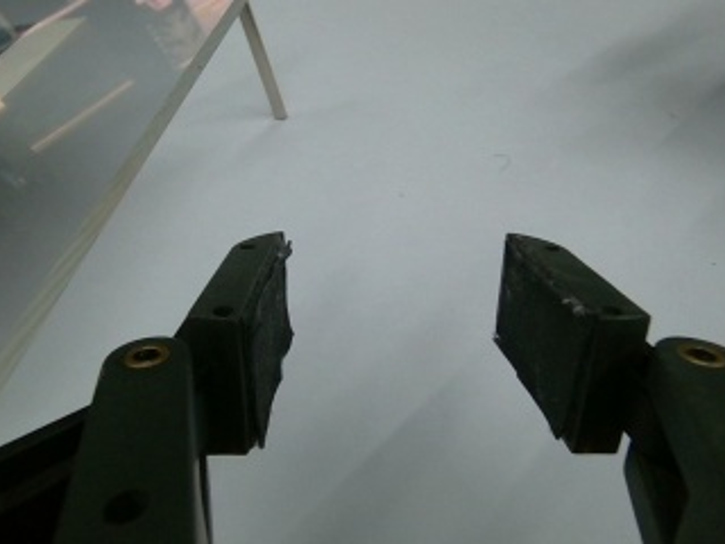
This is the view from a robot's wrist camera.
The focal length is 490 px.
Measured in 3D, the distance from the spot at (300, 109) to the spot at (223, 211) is 7.5 centimetres.
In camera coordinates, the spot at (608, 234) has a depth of 19.5 centimetres.
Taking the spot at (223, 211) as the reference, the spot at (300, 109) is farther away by 4.4 centimetres.
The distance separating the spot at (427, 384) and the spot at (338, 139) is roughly 12.6 centimetres.
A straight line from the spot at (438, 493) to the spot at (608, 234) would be 12.4 centimetres long.
